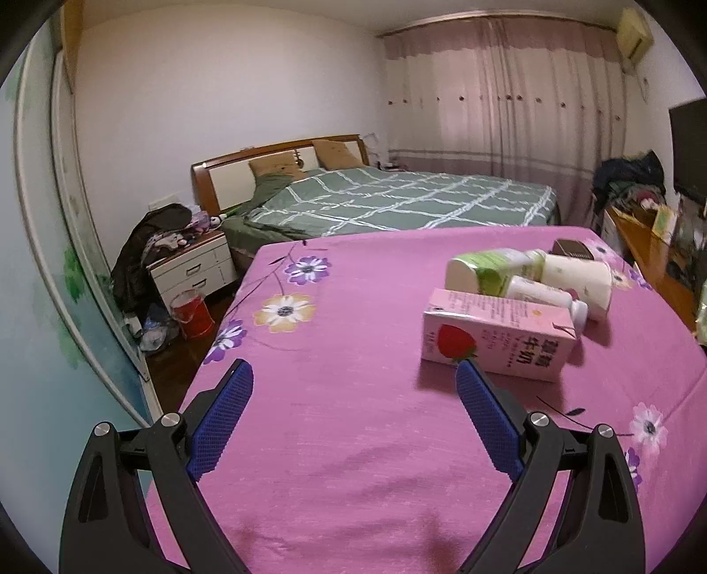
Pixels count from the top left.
Input: How far back from the lens is the spot at (549,114)?
Options: 1.2 m | 1.7 m
Output: 1.7 m
Input: The spot at (419,490) further away than the spot at (504,284)?
Options: Yes | No
Output: No
Input: is the spot at (437,141) nearer to camera compared to the spot at (546,122)
Options: No | Yes
Output: No
Input: At what distance from the camera does the spot at (369,68) appear?
Options: 10.1 m | 20.2 m | 5.1 m | 2.5 m
Output: 2.5 m
Input: how far the spot at (504,284) from the spot at (419,490)
Output: 0.2 m.
